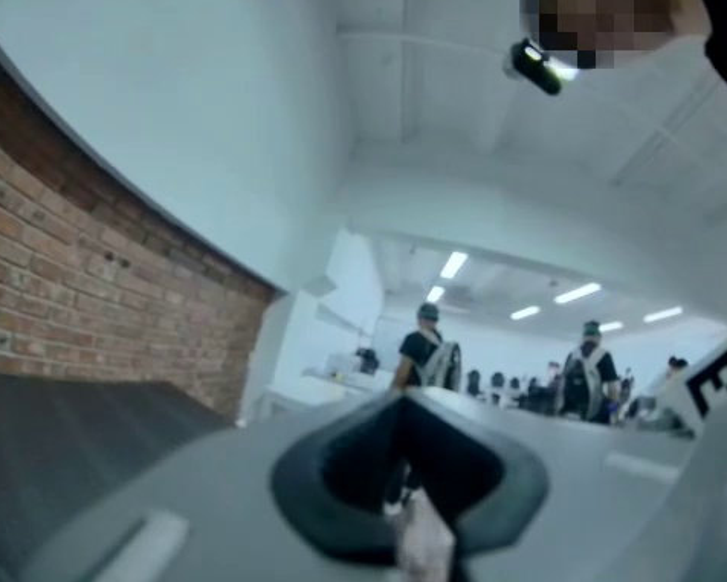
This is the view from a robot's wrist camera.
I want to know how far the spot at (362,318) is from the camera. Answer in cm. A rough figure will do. about 413 centimetres
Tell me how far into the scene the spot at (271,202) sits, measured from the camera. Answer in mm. about 1159 millimetres
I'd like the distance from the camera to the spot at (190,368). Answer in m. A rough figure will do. about 0.99 metres
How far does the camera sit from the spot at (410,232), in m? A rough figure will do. about 1.71 metres
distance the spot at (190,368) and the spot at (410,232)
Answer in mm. about 1630 millimetres
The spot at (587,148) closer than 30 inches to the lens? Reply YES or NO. NO
